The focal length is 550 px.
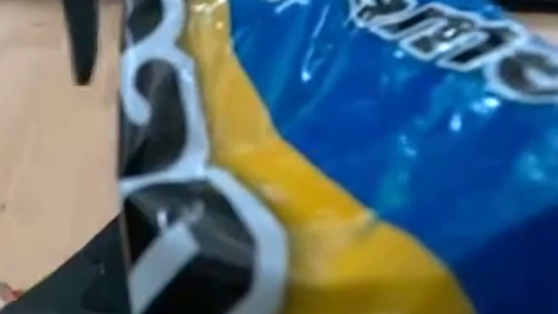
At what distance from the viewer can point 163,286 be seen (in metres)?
0.056

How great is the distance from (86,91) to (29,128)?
0.059 metres

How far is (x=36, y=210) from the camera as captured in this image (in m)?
0.318

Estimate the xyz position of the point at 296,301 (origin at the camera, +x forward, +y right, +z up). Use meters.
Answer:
(0.051, 0.001, -0.013)

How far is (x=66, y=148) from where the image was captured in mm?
362

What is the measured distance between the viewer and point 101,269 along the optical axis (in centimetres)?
6.7

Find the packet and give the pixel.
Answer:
(399, 136)

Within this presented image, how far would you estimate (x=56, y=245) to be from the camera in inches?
11.91

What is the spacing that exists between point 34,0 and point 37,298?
525mm

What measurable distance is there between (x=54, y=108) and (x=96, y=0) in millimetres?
284

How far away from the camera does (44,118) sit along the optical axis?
38.0 cm

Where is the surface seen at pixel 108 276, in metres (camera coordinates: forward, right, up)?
(0.065, -0.021, -0.015)

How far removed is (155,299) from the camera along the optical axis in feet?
0.184

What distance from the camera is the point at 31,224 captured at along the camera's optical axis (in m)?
0.310
